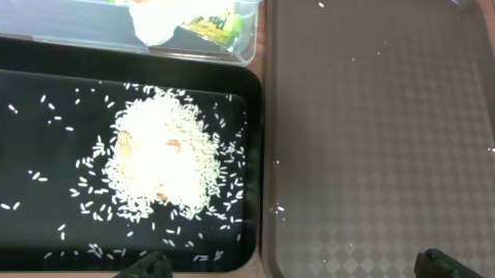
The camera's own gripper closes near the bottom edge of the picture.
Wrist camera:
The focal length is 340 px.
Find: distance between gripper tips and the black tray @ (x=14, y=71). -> 35 cm
